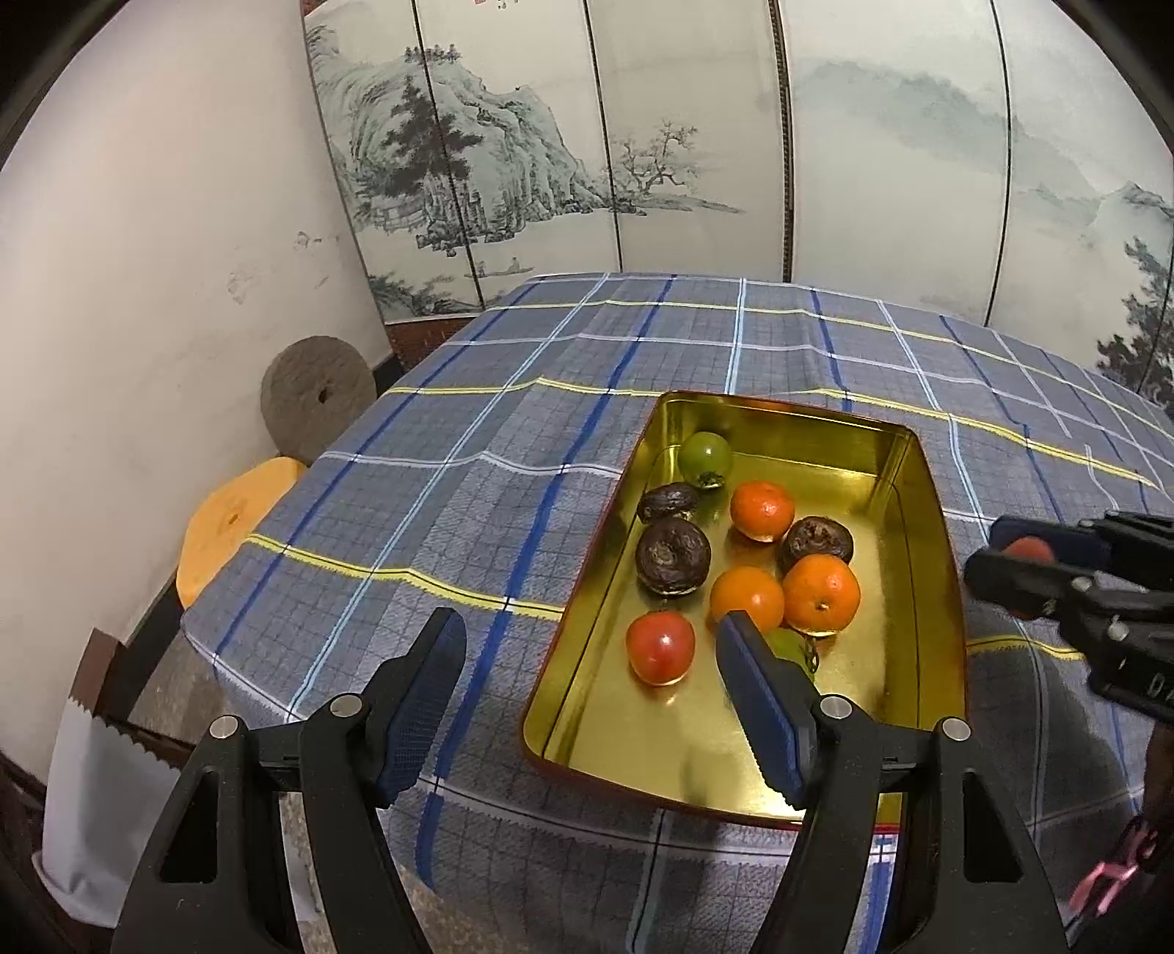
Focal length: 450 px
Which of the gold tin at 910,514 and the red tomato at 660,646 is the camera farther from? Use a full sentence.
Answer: When the gold tin at 910,514 and the red tomato at 660,646 are compared by camera distance, the farther is the gold tin.
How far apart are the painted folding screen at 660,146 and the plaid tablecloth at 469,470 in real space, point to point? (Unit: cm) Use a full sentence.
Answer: The direct distance between the painted folding screen at 660,146 and the plaid tablecloth at 469,470 works out to 97.7 cm.
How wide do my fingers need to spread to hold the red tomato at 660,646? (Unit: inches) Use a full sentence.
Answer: Width-wise, the red tomato at 660,646 comes in at 1.2 in.
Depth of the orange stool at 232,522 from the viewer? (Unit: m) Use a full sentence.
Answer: Looking through the camera, the orange stool at 232,522 is about 0.591 m away.
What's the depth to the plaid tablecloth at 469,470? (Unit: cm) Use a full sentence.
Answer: The range from the camera to the plaid tablecloth at 469,470 is 31.4 cm.
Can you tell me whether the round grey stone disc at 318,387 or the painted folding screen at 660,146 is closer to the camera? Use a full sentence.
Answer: Looking at the round grey stone disc at 318,387 and the painted folding screen at 660,146, the camera sits closer to the painted folding screen.
